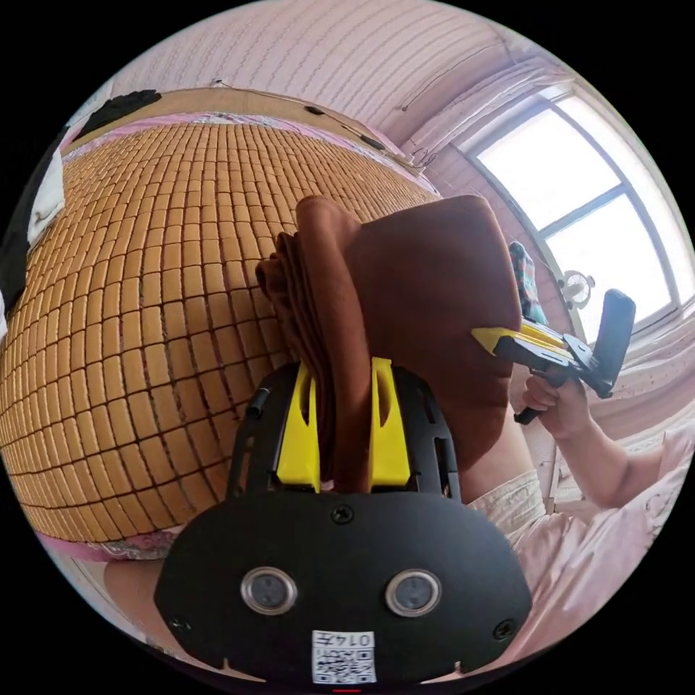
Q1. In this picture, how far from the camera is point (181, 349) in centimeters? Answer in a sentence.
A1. Point (181, 349) sits 14.8 cm from the camera.

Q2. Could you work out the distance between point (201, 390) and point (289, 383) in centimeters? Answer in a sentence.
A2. The 3D distance between point (201, 390) and point (289, 383) comes to 11.7 cm.

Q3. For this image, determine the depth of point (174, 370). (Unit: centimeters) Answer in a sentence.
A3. In camera coordinates, point (174, 370) has a depth of 14.0 cm.

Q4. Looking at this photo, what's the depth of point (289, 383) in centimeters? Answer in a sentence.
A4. Measured from the camera, point (289, 383) is 9.6 cm away.

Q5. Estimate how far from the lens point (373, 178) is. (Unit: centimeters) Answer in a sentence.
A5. The camera sees point (373, 178) at a depth of 50.2 cm.

